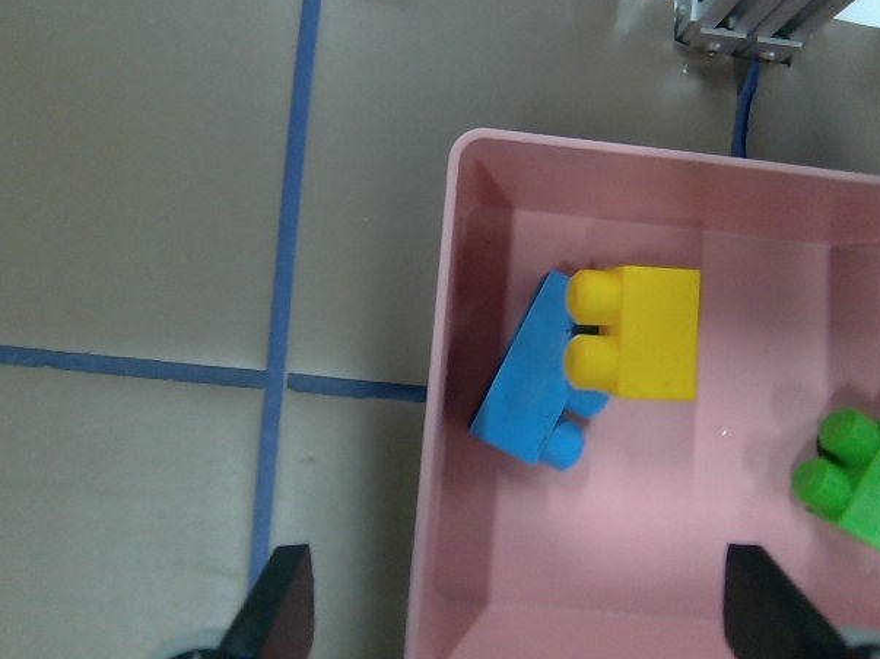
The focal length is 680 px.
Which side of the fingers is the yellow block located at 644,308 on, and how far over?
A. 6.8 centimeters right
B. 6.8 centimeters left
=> A
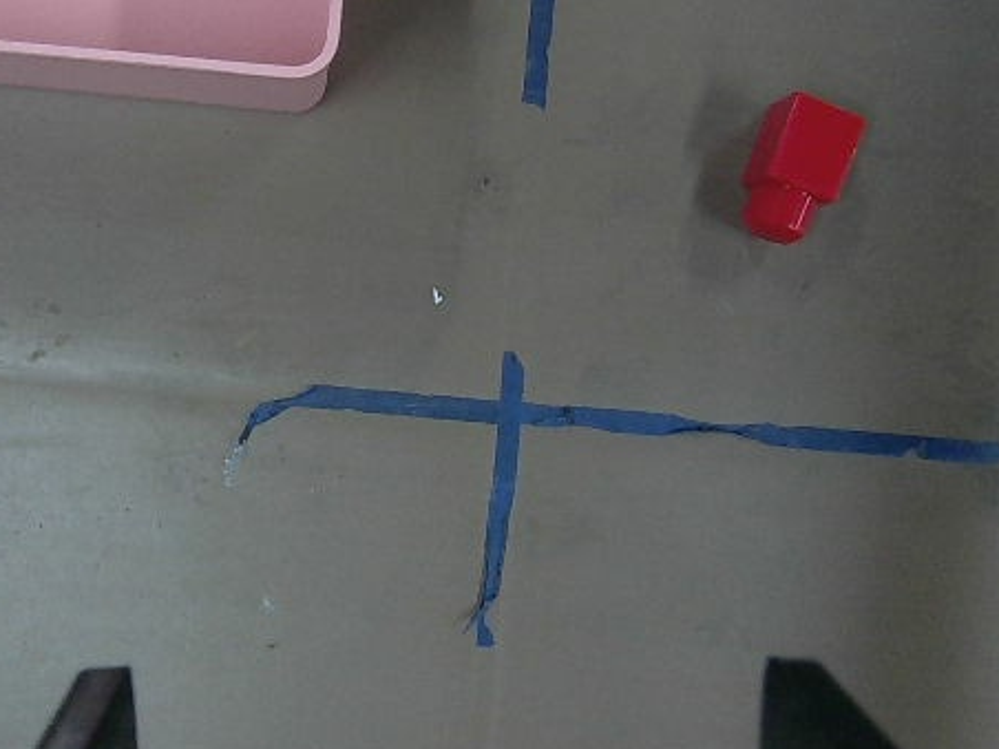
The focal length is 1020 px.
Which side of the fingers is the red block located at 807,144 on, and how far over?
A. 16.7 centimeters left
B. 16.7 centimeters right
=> B
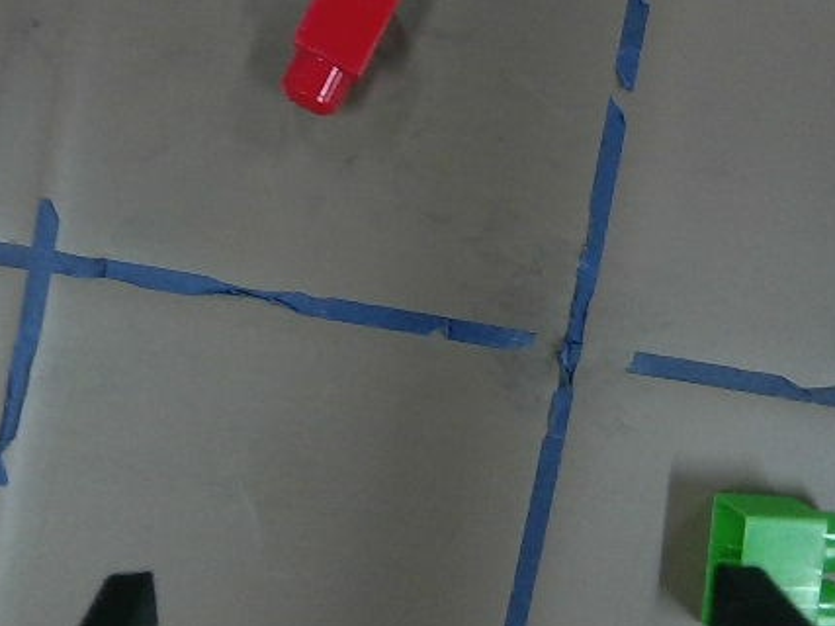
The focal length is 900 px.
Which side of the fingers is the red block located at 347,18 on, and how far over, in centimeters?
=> 1.9 centimeters left.
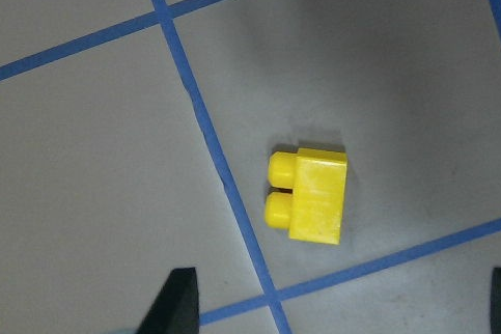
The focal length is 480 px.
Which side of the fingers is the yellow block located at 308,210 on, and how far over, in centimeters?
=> 1.4 centimeters left.
